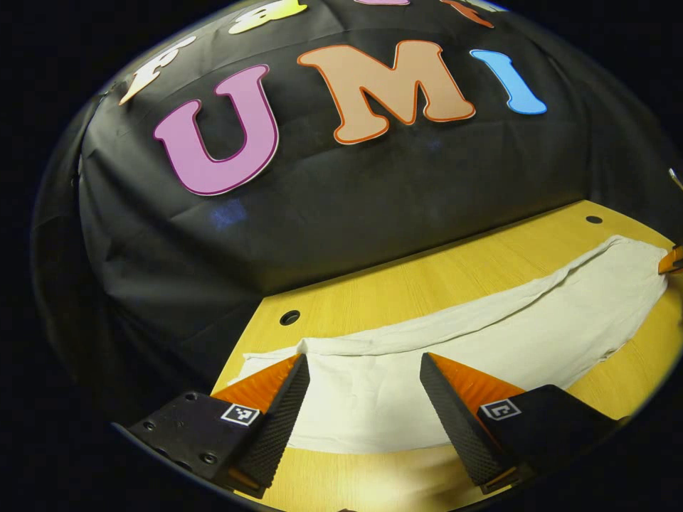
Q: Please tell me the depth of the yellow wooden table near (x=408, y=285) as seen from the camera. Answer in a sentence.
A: It's 18.9 inches away.
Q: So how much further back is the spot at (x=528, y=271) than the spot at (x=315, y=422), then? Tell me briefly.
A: Looks like 4.6 inches.
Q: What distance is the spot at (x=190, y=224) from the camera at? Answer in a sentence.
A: The depth is 18.4 inches.
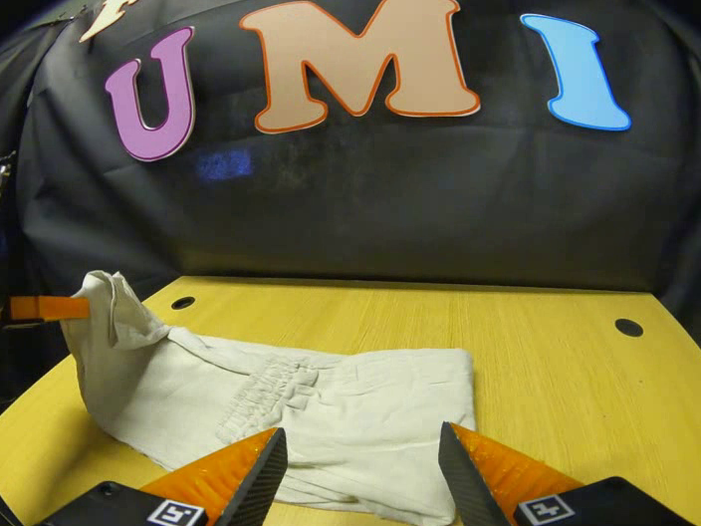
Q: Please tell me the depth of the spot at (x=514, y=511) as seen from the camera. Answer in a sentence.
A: It's 2.3 inches away.
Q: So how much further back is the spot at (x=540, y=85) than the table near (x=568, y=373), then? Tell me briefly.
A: Looks like 1.9 inches.
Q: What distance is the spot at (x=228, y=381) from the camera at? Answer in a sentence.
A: The depth is 13.7 inches.
